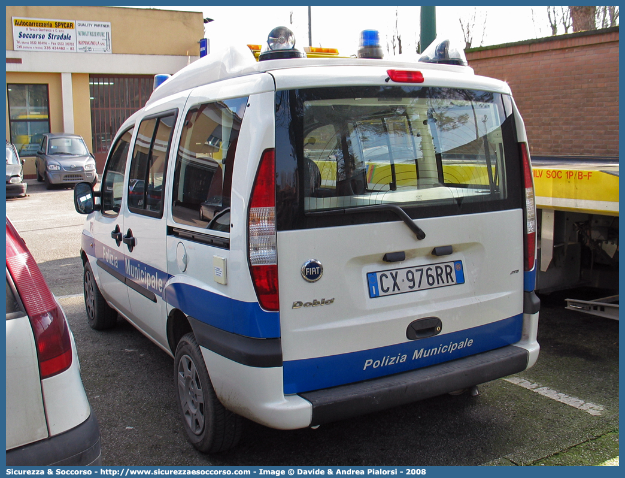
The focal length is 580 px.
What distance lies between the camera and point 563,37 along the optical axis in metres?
10.7

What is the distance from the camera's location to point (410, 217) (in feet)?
9.50

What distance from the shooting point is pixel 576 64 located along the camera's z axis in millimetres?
10562

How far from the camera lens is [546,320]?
17.4ft

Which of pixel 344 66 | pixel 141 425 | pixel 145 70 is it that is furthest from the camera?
pixel 145 70

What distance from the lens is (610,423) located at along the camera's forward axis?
3391mm

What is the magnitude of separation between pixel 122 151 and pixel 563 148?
899cm

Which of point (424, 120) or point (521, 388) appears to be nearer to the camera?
point (424, 120)

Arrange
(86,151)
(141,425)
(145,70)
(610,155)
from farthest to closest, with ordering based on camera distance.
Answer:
(145,70) > (86,151) > (610,155) > (141,425)

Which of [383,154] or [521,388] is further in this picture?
[521,388]

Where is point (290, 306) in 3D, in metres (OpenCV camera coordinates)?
(-0.10, 0.31, 2.66)

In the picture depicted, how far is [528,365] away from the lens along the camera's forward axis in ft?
10.7

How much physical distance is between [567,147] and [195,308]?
9.69 meters

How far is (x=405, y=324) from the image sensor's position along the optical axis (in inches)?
114

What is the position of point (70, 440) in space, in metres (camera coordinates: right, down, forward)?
(-0.90, 0.75, 2.16)

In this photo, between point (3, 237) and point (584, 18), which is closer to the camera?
point (3, 237)

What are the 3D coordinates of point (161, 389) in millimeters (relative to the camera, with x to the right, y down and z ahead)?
(-1038, 1030, 3990)

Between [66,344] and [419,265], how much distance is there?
1.68 metres

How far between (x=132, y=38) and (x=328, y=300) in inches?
934

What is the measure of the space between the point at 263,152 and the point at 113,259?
2296 millimetres

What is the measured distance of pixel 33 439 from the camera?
2084 mm

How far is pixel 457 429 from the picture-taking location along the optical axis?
3336mm

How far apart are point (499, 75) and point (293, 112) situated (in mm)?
10806
